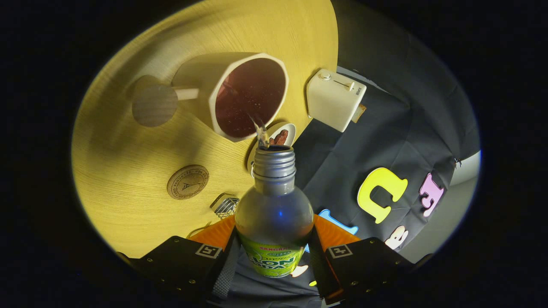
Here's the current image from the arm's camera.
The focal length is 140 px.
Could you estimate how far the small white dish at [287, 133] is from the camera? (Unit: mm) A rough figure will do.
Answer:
461 mm
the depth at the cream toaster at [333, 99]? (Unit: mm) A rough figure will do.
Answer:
323 mm
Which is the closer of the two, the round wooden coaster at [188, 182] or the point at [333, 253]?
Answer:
the point at [333, 253]
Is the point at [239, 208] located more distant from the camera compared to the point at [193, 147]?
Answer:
nope
